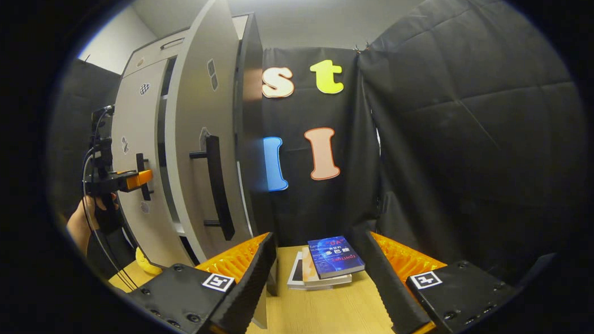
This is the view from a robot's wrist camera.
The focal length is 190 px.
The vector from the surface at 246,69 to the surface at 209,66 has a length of 0.214 m.
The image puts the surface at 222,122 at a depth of 0.320 m.
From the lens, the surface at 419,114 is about 0.564 m away.
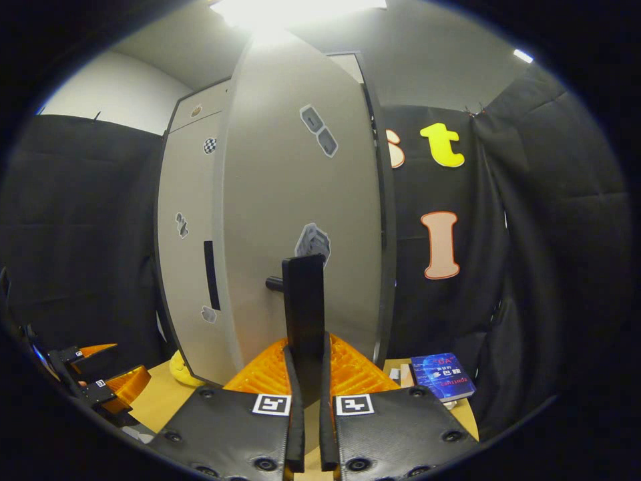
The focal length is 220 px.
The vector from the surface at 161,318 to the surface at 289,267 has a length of 1.050 m.
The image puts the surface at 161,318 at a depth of 0.743 m.
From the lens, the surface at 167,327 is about 0.749 m away.
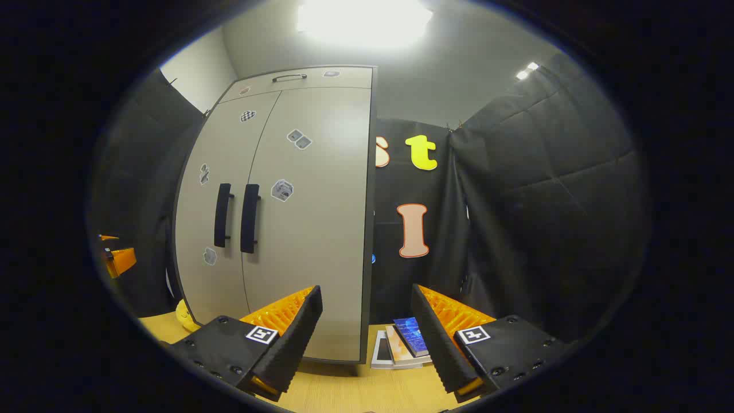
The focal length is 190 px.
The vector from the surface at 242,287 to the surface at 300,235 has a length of 0.191 m.
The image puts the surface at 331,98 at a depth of 0.348 m.
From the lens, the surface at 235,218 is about 0.300 m away.
